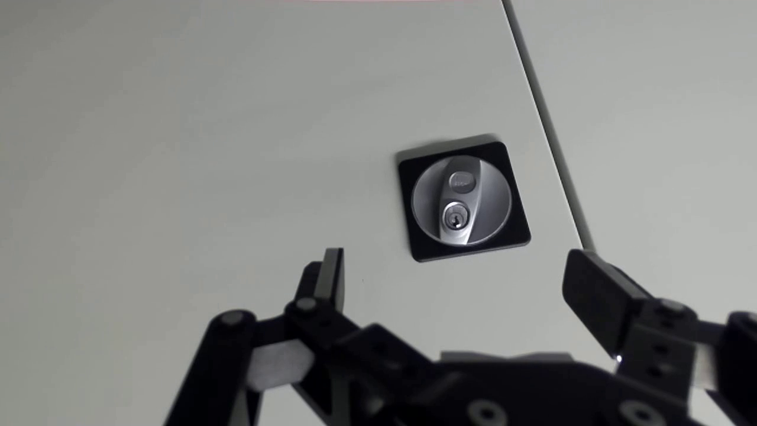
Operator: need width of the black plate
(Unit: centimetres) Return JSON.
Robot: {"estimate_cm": 8.8}
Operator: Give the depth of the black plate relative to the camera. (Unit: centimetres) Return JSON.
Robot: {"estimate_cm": 29.6}
